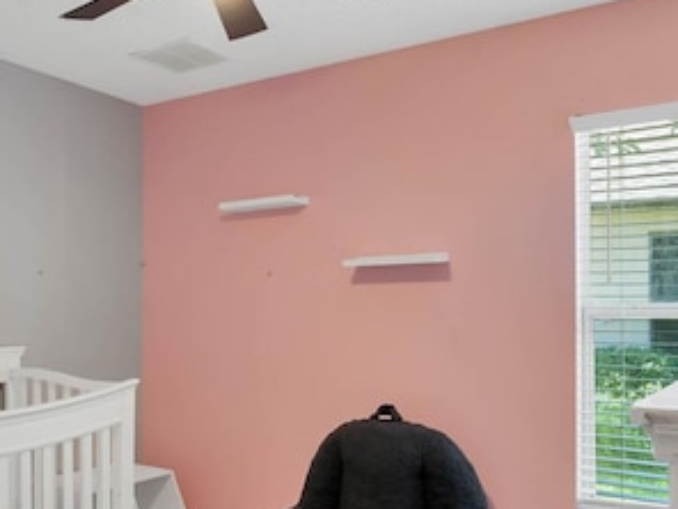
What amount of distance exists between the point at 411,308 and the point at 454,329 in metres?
0.22

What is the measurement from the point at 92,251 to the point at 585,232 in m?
2.43

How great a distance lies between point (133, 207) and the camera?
14.2ft

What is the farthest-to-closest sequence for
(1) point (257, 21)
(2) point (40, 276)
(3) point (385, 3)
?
(2) point (40, 276) → (3) point (385, 3) → (1) point (257, 21)

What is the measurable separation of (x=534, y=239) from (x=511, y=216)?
14 cm

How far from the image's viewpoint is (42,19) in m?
3.09

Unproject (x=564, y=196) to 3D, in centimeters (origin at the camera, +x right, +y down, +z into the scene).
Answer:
(89, -22, 329)

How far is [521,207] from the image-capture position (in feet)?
11.0

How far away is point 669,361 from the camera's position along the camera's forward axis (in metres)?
3.13

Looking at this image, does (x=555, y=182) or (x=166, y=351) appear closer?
(x=555, y=182)

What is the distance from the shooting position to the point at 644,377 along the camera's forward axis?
124 inches

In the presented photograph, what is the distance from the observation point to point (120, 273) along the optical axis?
419 centimetres

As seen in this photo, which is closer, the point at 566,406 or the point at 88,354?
the point at 566,406

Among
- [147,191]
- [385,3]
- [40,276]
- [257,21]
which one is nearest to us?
[257,21]

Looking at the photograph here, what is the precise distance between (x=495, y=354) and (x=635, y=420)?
231cm

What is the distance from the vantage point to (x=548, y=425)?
10.6ft

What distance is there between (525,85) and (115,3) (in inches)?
70.7

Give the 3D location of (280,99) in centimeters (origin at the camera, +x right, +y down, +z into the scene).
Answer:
(-32, -78, 398)

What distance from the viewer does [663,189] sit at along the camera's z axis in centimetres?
318

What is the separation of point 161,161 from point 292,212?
96 cm

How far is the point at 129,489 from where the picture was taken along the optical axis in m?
3.05

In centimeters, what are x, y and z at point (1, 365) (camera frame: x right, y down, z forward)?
(-160, 52, 336)
